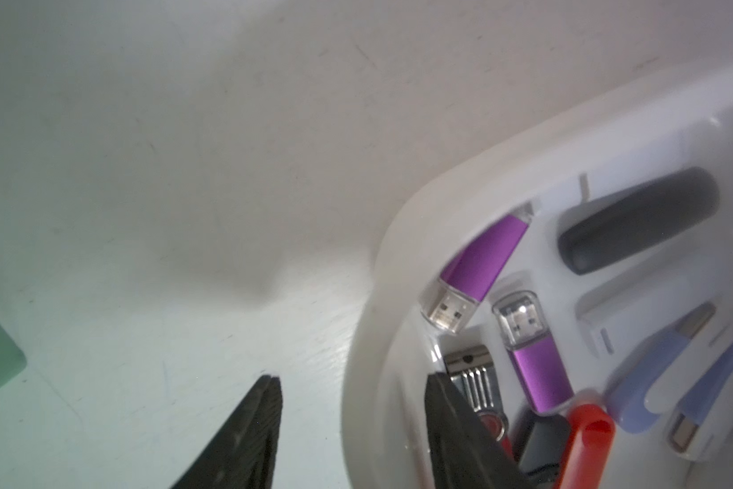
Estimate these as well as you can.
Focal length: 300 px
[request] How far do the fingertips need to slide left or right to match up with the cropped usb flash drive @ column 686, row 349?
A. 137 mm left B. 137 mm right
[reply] B
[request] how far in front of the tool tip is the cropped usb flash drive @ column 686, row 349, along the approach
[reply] 25 mm
